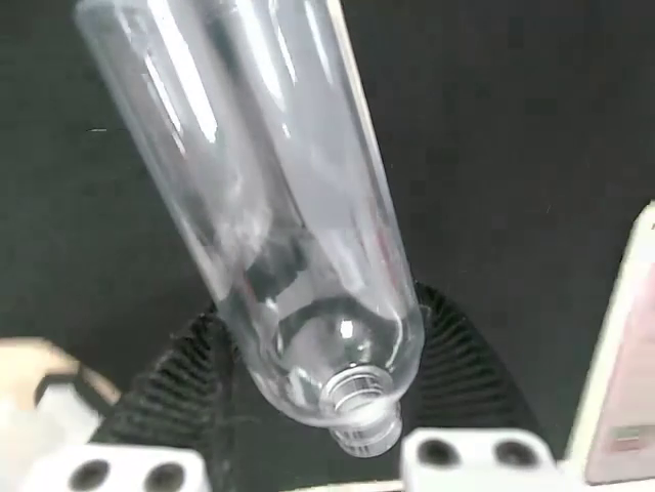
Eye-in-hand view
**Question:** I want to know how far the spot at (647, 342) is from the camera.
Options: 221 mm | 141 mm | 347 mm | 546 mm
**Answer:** 221 mm

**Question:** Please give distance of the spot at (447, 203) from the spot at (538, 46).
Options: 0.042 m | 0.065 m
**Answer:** 0.065 m

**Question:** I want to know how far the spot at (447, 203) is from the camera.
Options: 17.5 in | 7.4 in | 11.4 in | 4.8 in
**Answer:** 7.4 in

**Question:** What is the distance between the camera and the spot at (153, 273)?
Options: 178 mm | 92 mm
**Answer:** 178 mm

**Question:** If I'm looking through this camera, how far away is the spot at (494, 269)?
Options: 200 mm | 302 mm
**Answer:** 200 mm

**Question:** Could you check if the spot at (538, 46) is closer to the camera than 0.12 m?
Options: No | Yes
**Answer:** No

